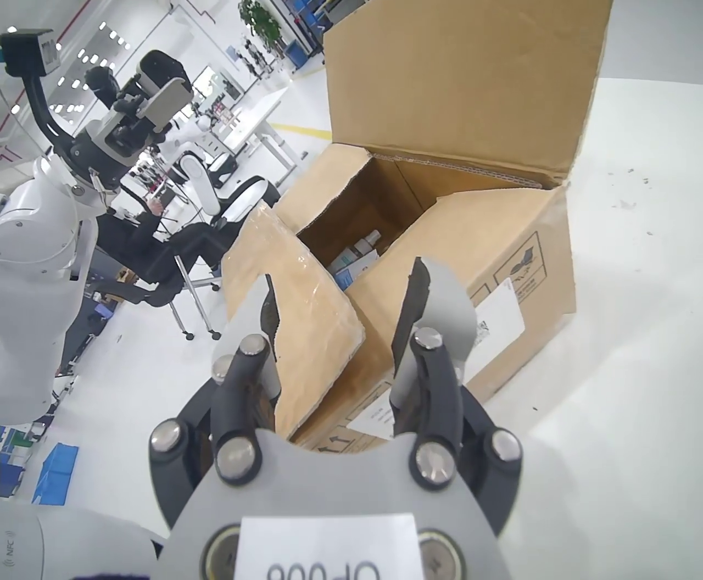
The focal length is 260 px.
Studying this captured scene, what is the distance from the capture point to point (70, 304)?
328 mm

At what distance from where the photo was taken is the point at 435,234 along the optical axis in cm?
19.1

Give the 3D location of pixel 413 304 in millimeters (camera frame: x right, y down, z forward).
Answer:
(26, 9, 97)

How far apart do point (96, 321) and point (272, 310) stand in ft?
18.885

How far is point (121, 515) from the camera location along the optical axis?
1.599 meters

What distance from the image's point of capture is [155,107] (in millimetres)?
224

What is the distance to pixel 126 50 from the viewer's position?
5344mm

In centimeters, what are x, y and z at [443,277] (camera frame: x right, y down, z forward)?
(3.7, -0.1, 9.6)

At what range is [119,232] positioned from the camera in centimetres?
163.5

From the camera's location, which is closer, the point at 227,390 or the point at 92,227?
the point at 227,390

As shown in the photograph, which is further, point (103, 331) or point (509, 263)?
point (103, 331)

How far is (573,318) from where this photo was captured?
222 mm

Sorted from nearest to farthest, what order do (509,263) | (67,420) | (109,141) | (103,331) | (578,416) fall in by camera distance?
1. (509,263)
2. (578,416)
3. (109,141)
4. (67,420)
5. (103,331)

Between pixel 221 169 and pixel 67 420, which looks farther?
pixel 221 169

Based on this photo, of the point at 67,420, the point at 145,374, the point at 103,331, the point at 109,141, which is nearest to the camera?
the point at 109,141

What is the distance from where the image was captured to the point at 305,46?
5.103 metres

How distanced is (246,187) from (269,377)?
2.577 meters

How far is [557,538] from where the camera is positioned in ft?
0.536

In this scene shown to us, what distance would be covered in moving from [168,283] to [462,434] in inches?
82.09

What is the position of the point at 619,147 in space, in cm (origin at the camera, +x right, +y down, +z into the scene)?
(30.7, -14.5, 26.1)

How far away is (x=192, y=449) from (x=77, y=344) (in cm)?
594.9

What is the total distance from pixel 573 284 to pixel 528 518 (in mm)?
181

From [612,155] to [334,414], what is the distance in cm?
38.7
